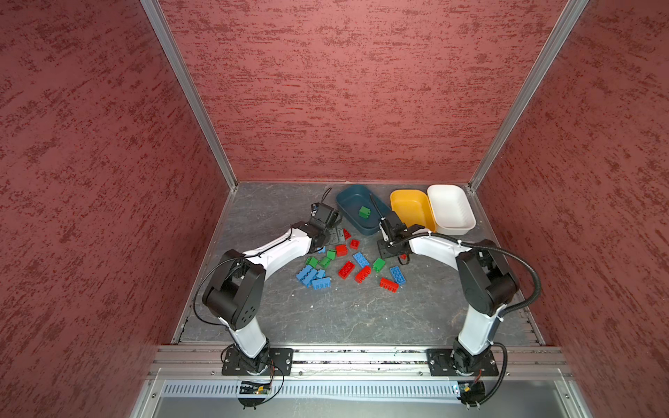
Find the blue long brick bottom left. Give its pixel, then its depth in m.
(318, 284), 0.890 m
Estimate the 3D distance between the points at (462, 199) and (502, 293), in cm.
68.5
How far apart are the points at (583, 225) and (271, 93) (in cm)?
106.5
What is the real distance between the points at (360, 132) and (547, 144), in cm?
64.5
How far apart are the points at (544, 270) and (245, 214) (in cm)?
115.6
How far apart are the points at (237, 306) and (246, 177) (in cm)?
91.5
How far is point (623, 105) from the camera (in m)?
0.604
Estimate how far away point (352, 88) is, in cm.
89.7
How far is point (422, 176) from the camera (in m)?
1.242
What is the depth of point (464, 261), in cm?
50.4
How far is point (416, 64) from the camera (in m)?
0.835
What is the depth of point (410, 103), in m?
0.940
